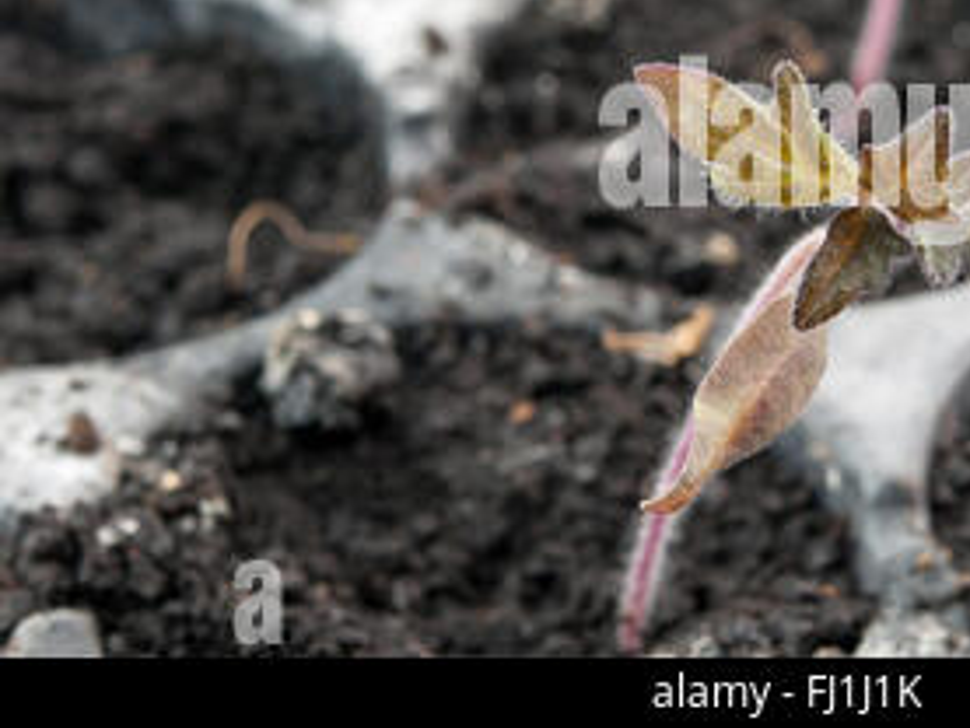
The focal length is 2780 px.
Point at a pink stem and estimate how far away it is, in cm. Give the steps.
Position in the image: (674, 470)
Edge pixels: (621, 649), (821, 229)
Apparent size = sqrt((821 - 621)**2 + (649 - 229)**2) = 465 px
Physical size ~ 2.6 cm
Depth = focal length * physical size / apparent size = 2780 * 2.6 / 465 = 15.5 cm
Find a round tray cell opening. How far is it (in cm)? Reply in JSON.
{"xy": [740, 40], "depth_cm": 20.3}
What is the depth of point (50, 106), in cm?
20.0
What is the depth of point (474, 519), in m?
0.16
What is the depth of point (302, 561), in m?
0.16
